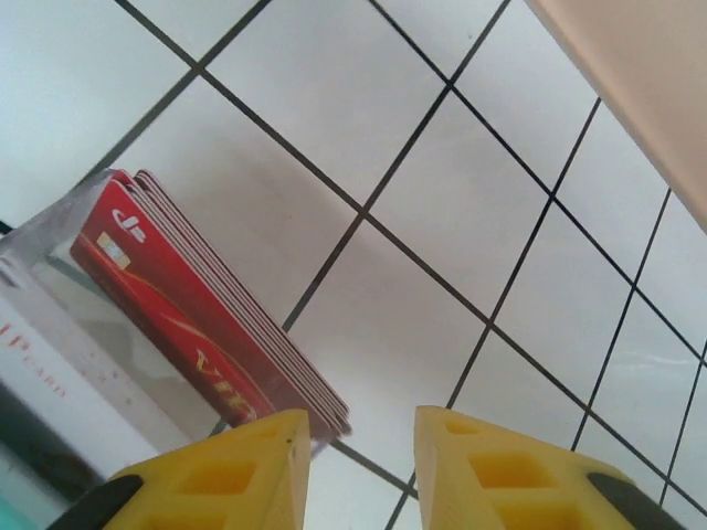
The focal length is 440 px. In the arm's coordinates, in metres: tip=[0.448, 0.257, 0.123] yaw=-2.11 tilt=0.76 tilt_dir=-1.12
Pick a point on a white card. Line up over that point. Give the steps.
White card: pixel (65, 375)
Going straight down, the gripper lands at: (315, 411)
Error right in the picture ≈ -0.061 m
Error up in the picture ≈ 0.011 m
Picture right, in the arm's axes = (cos(yaw), sin(yaw)) = (cos(-2.11), sin(-2.11)) = (-0.513, -0.858)
Picture up, in the arm's axes = (-sin(yaw), cos(yaw)) = (0.858, -0.513)
Move = error right × picture right + error up × picture up = -0.061 × (-0.513, -0.858) + 0.011 × (0.858, -0.513) = (0.041, 0.047) m
Target = tip + move = (0.448, 0.257) + (0.041, 0.047) = (0.489, 0.304) m
Distance to move = √(0.041² + 0.047²) = 0.062 m
Lined up before moving (within 0.02 m)? 0.062 ≥ 0.02, so no
